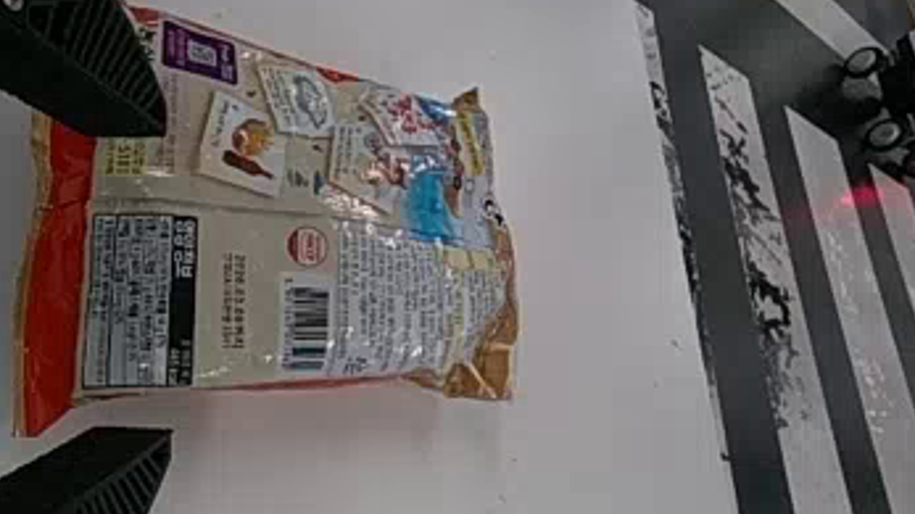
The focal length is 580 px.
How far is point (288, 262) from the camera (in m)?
0.209
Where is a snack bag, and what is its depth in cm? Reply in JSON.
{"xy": [270, 249], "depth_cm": 20.7}
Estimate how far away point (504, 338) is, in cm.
27.7
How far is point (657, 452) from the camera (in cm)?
37.6
